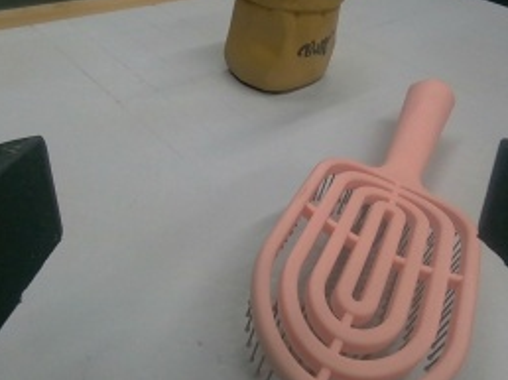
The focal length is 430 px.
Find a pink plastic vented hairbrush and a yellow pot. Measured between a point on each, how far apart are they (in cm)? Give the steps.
Pink plastic vented hairbrush: pixel (369, 264), depth: about 16.2 cm
Yellow pot: pixel (284, 18), depth: about 28.1 cm
Gap in the image plane: about 14.0 cm
Depth gap = 28.1 - 16.2 = 11.9 cm
Distance = sqrt(gap in the image plane^2 + depth gap^2) = sqrt(14.0^2 + 11.9^2) = 18.4 cm
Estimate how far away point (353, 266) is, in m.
0.154
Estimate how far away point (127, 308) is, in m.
0.169
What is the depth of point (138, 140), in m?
0.254
